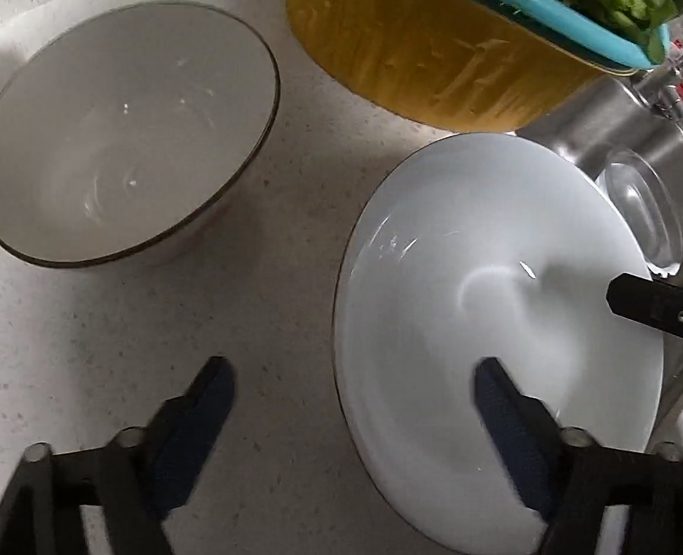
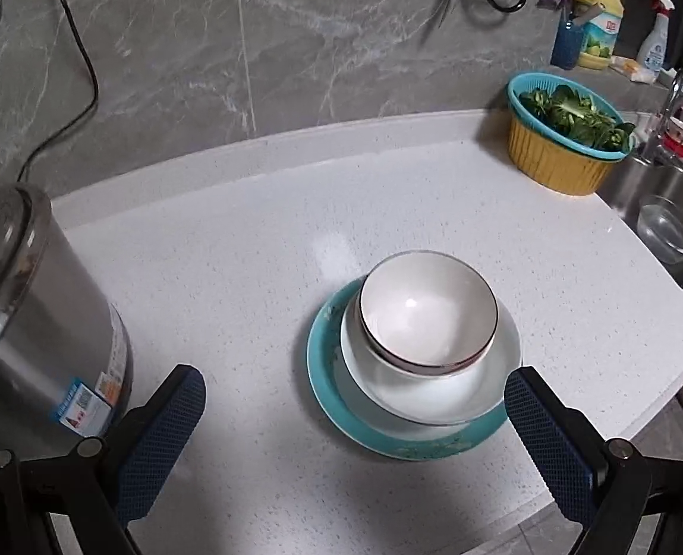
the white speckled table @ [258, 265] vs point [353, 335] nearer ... point [353, 335]
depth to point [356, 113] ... 57 cm
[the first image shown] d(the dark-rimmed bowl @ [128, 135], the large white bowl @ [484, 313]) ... 17 cm
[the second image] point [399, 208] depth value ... 52 cm
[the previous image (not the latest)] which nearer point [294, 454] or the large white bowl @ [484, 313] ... point [294, 454]
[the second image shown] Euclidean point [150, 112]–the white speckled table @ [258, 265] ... 29 cm
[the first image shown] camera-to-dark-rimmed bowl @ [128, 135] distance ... 13 cm
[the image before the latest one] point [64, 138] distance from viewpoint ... 12 cm
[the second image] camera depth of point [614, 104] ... 72 cm
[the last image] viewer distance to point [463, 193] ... 54 cm
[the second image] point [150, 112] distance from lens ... 45 cm
